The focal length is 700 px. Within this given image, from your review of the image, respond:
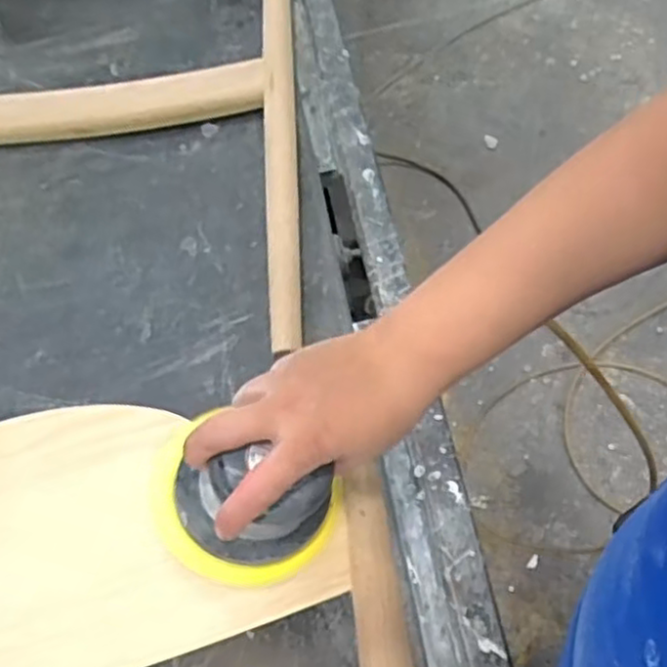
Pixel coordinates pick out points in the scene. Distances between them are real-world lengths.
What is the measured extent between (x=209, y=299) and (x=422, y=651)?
447mm

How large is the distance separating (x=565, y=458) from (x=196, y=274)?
0.85 metres

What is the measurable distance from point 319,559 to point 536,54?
1.74 m

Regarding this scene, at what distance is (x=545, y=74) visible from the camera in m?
1.82

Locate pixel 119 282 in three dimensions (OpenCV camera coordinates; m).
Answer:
(-0.231, -0.051, 0.862)

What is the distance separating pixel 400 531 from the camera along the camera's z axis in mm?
660

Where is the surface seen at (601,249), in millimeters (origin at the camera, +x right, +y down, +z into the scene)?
(146, -45, 362)

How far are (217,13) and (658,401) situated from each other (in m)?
1.07

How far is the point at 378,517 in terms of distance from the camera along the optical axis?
1.573 feet

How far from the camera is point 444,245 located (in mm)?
1653

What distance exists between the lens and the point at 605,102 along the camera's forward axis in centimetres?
172.2

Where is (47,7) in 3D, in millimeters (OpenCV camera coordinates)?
(-391, -459, 1150)

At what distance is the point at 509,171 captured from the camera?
1726 millimetres

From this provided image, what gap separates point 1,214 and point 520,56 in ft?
4.57

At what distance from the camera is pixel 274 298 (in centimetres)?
76.8

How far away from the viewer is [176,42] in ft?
3.49

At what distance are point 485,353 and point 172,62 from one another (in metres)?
0.81

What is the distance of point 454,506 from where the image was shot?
0.66 metres
